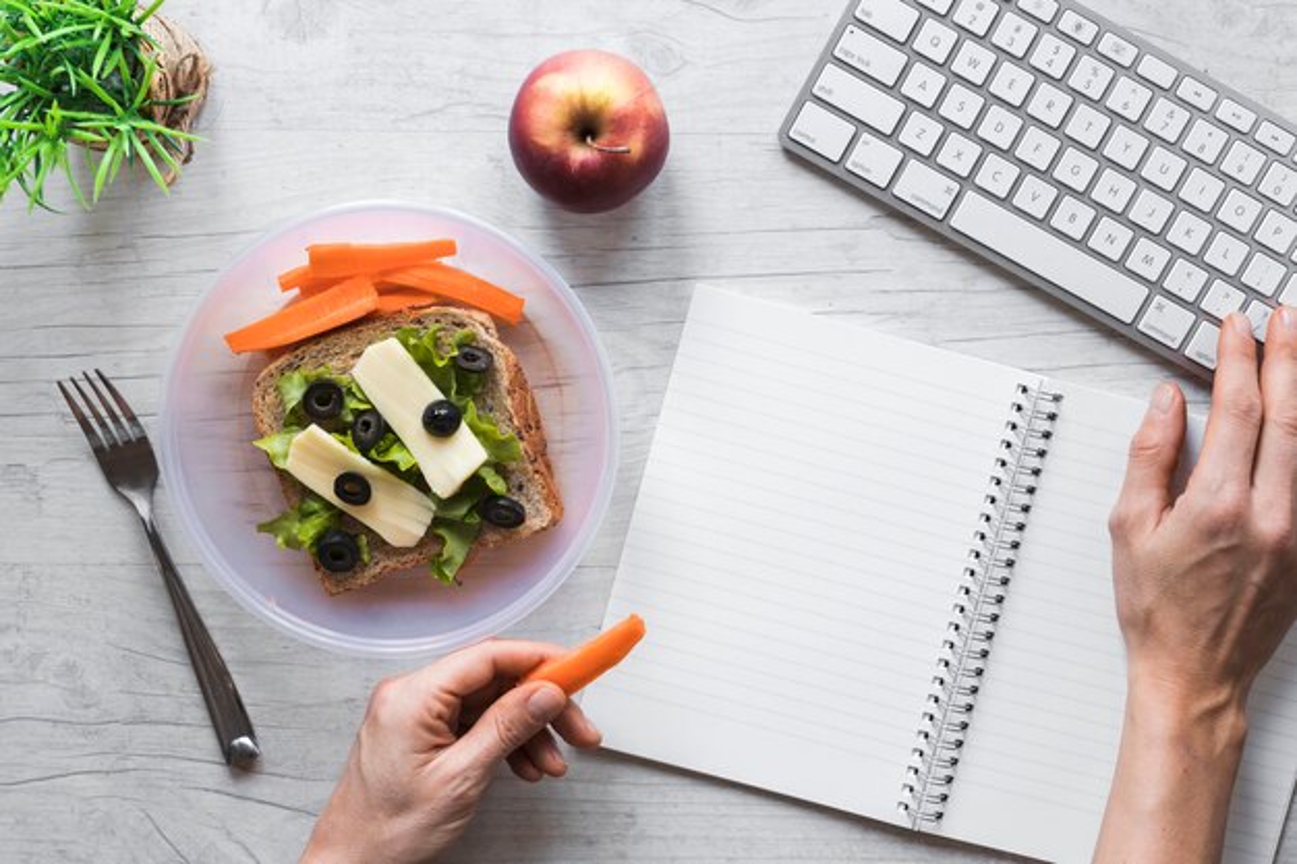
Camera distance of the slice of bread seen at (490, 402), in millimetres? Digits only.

779

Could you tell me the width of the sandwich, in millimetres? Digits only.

119

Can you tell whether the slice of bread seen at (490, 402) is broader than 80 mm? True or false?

true

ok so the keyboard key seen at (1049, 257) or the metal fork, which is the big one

metal fork

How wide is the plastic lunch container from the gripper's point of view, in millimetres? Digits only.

199

